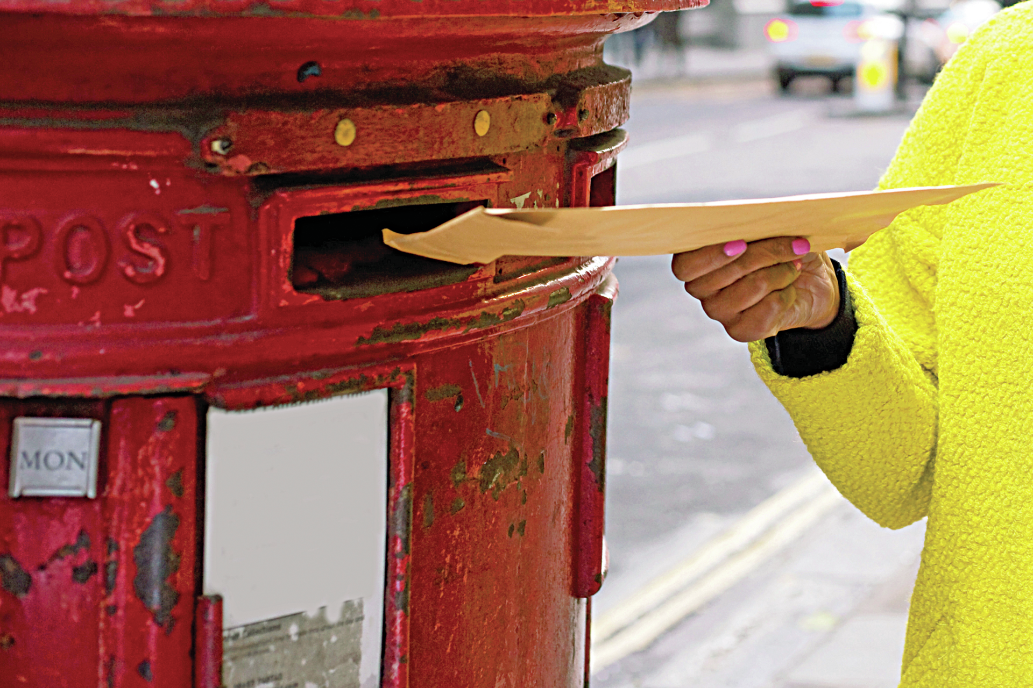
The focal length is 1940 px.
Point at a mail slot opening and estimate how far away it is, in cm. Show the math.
Location: (367, 254)
Endpoints: (292, 262), (487, 204)
Apparent span = √((487 - 292)² + (262 - 204)²) = 203 px
True span ≈ 12.2 cm
Distance = focal length · true span / apparent span = 1940 · 12.2 / 203 = 116.6 cm
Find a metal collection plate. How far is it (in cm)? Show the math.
Location: (54, 457)
Endpoints: (11, 465), (99, 449)
Apparent span = √((99 - 11)² + (465 - 449)²) = 89 px
True span ≈ 4.9 cm
Distance = focal length · true span / apparent span = 1940 · 4.9 / 89 = 106.8 cm
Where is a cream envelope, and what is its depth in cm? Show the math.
Location: (669, 225)
Endpoints: (387, 242), (995, 184)
Apparent span = √((995 - 387)² + (242 - 184)²) = 611 px
True span ≈ 34.0 cm
Distance = focal length · true span / apparent span = 1940 · 34.0 / 611 = 108.0 cm
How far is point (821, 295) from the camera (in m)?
1.310
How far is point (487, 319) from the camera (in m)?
1.175
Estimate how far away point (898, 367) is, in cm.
137.0
